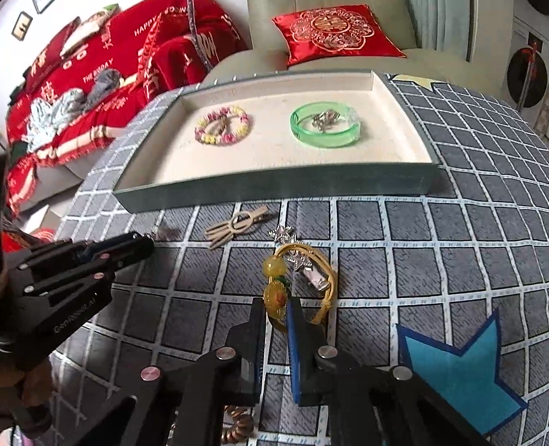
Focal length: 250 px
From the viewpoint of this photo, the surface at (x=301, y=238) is 0.175 m away.
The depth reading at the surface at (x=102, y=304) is 0.111 m.
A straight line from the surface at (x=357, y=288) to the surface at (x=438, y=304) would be 0.059 m long.
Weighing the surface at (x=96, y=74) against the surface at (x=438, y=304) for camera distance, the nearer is the surface at (x=438, y=304).
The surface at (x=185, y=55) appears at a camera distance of 0.689 m.
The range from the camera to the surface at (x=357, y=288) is 0.147 m.
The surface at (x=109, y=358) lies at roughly 0.140 m from the camera.
